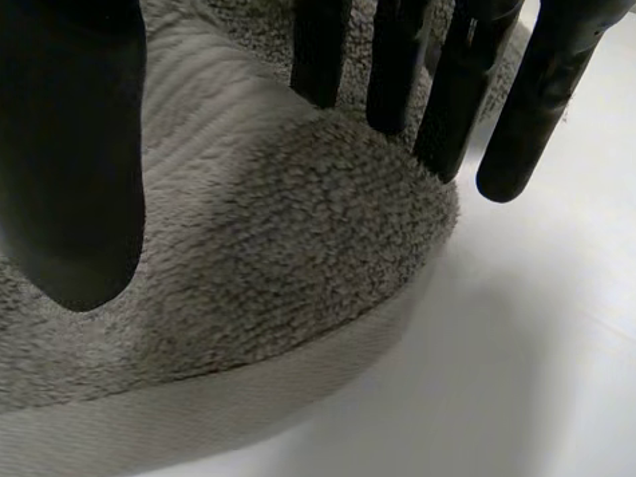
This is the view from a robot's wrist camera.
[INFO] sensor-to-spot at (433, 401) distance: 15.3 cm
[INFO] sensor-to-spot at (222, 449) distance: 13.7 cm
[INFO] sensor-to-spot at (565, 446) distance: 14.8 cm
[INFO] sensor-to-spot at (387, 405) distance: 15.1 cm
